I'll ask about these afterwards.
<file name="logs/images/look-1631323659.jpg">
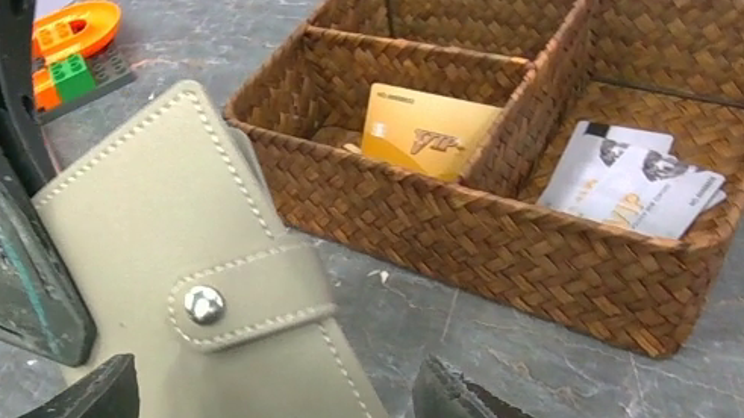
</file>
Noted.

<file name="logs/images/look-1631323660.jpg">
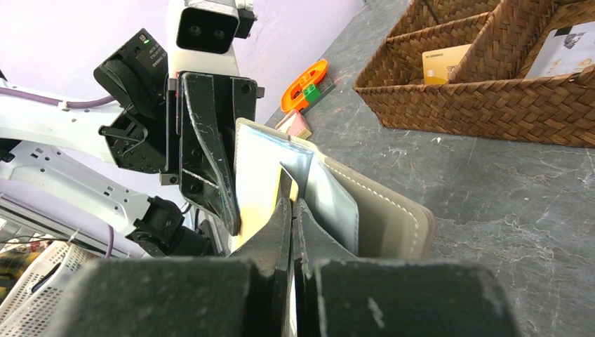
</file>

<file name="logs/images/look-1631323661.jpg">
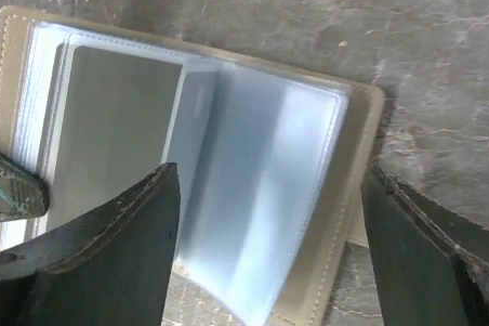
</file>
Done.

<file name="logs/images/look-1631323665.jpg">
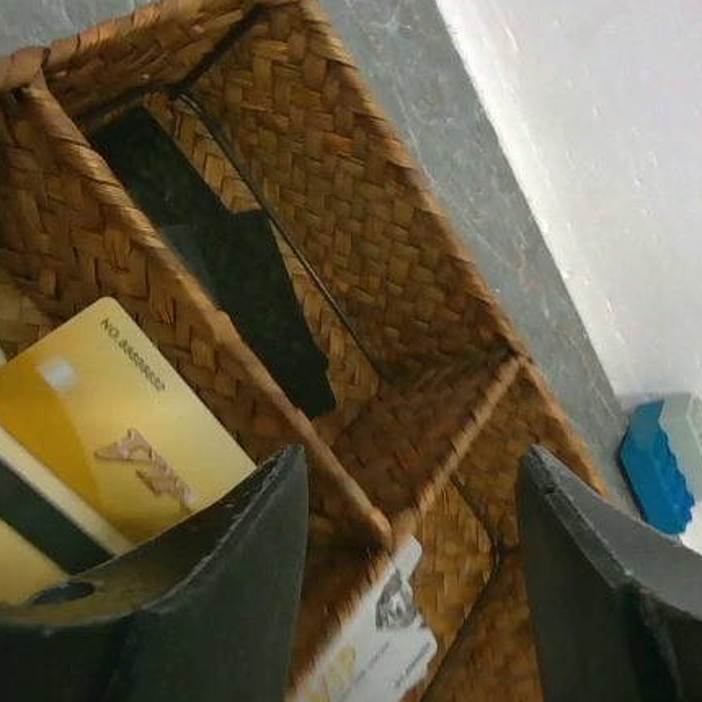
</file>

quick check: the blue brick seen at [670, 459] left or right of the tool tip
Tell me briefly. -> Going by the photo, right.
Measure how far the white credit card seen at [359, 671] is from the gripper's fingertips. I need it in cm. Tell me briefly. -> Around 16.0 centimeters, I'd say.
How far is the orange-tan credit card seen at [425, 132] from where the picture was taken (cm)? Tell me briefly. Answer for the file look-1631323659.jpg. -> Estimated at 39.5 centimeters.
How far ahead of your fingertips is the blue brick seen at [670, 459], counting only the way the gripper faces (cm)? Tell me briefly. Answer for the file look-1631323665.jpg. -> Approximately 15.9 centimeters.
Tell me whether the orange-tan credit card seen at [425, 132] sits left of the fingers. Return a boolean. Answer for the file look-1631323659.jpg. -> False
